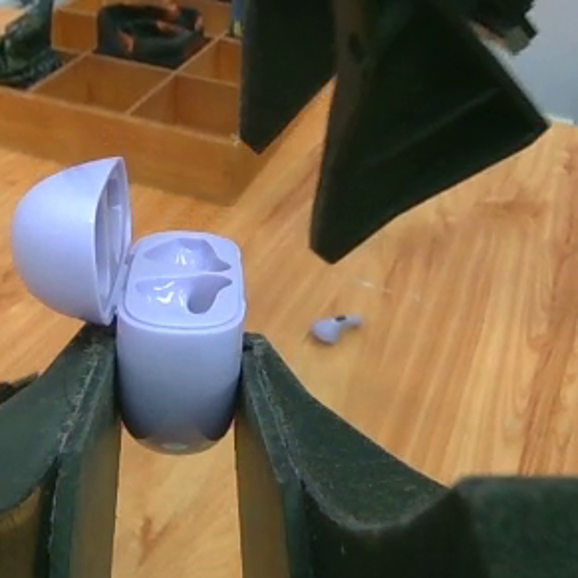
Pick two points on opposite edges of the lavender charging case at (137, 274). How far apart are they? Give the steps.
True span ≈ 4.8 cm
Endpoints: (64, 171), (234, 409)
Span in pixels = √((234 − 64)² + (409 − 171)²) = 292 px
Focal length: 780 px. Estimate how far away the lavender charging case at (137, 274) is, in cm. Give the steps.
Depth = focal length × true span / span in pixels = 780 × 4.8 / 292 = 12.8 cm
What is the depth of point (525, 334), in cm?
43.8
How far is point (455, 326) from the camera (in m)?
0.44
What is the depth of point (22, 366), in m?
0.42
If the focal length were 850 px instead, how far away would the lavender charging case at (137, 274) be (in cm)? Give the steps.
Depth = focal length × true span / span in pixels = 850 × 4.8 / 292 = 14.0 cm
